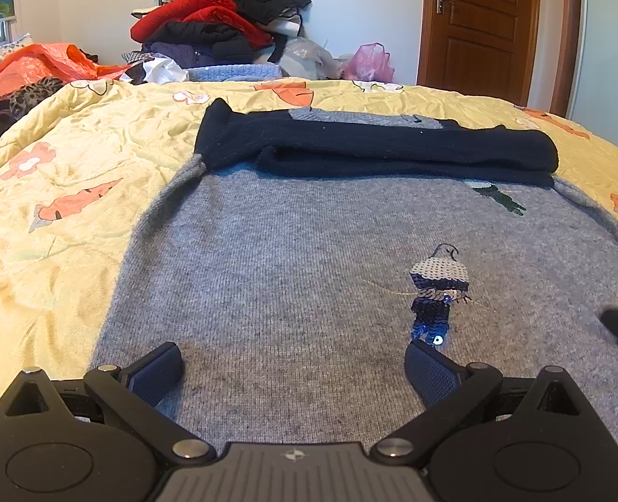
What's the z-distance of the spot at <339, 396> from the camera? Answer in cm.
12.6
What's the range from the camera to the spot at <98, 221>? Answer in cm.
21.7
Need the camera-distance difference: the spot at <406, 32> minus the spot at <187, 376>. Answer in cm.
174.7
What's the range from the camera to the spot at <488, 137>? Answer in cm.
34.1
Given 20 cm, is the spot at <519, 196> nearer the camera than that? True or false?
False.
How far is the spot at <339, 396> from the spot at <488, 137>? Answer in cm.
34.3
